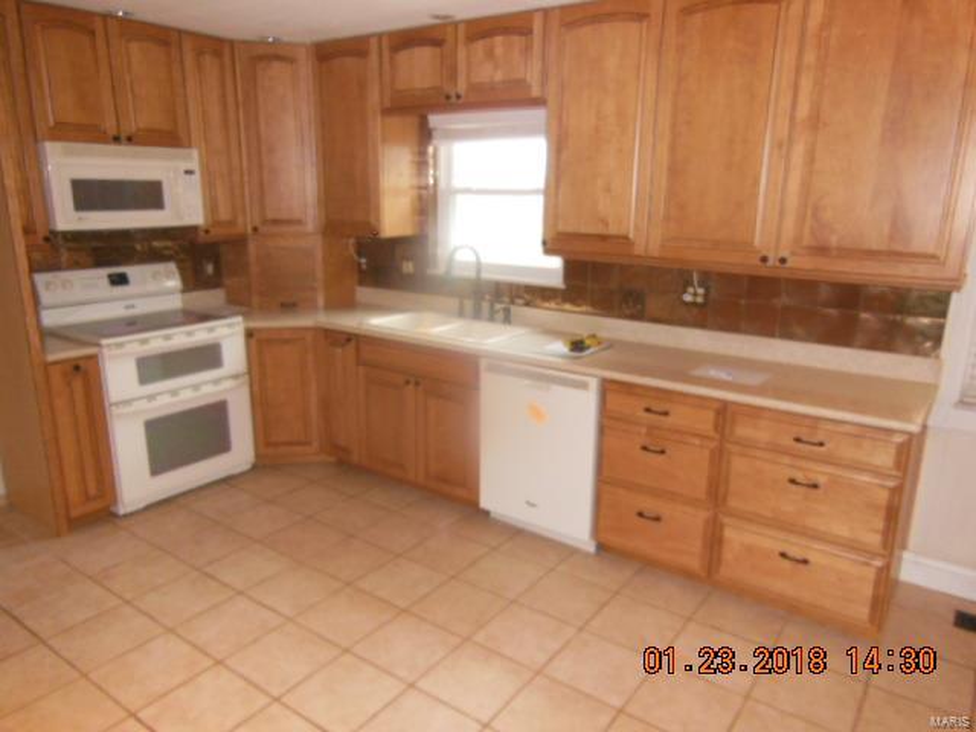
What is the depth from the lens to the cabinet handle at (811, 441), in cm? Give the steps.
Opposite edges: (791, 439), (826, 445)
Physical size parallel to the image plane ≈ 12.6 cm
Apparent size = √((826 - 791)² + (445 - 439)²) = 36 px
Focal length ≈ 700 px
Distance = focal length × physical size / apparent size = 700 × 12.6 / 36 = 245.0 cm
